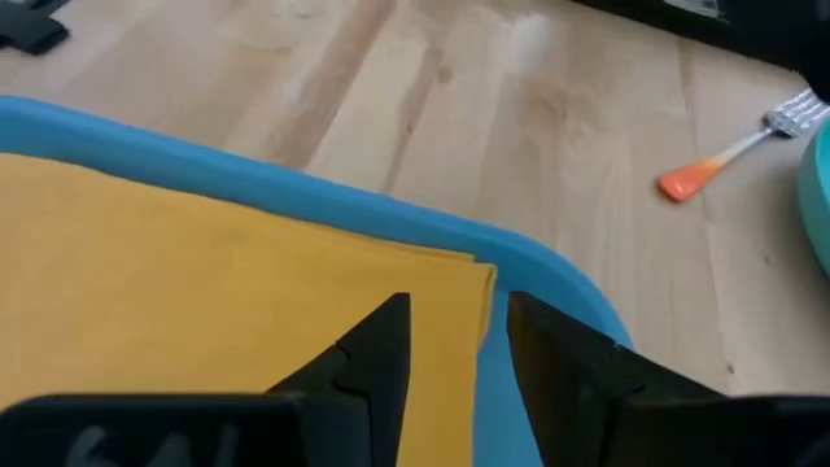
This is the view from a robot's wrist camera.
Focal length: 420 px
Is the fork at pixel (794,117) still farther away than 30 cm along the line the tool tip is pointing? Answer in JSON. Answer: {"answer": false}
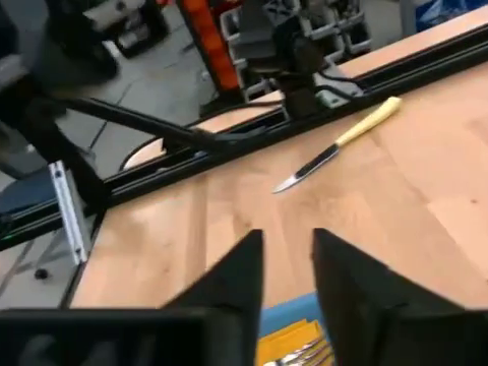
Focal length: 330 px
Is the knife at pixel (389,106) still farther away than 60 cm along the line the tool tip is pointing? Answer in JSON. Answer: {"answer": false}
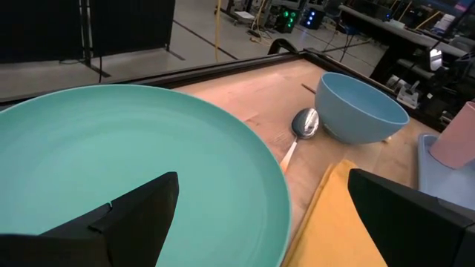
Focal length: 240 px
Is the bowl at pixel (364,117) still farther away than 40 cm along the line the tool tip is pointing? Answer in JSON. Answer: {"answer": false}
